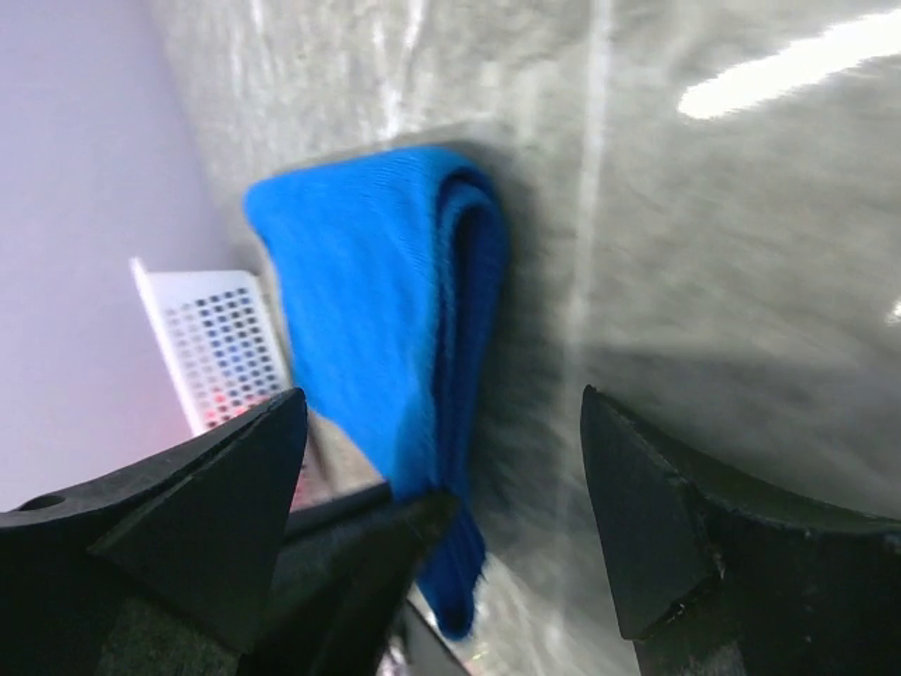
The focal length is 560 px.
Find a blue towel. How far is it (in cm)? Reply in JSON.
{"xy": [386, 242], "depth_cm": 20.3}
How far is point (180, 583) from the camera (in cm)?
8.4
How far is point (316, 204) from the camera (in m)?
0.259
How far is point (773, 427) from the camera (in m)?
0.104
